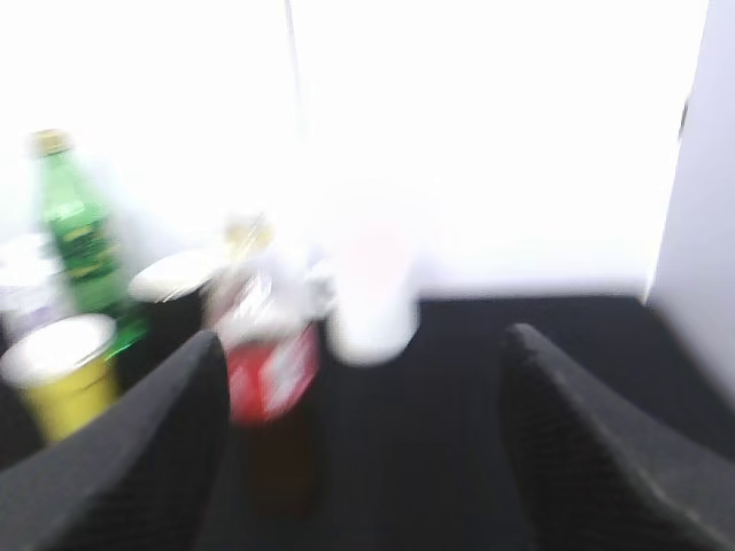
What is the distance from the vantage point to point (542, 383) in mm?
98

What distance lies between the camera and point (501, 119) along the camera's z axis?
652 mm

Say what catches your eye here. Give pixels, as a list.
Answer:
- cola (277, 392)

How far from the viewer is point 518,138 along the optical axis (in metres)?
0.660

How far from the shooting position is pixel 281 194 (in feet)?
2.354

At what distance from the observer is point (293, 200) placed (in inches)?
28.35

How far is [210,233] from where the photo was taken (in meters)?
0.751

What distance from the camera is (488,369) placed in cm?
59.7

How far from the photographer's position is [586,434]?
8.3cm
